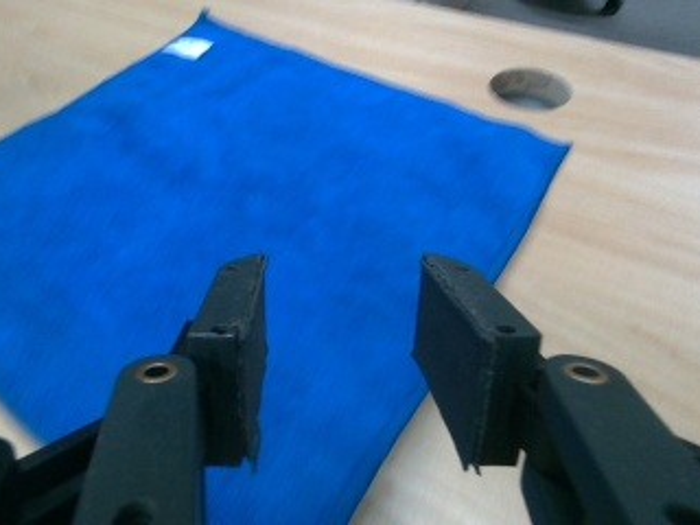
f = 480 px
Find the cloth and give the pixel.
[202, 165]
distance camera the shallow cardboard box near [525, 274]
There isn't a shallow cardboard box in this view.
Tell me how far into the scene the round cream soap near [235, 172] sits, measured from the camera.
This photo doesn't show any round cream soap.
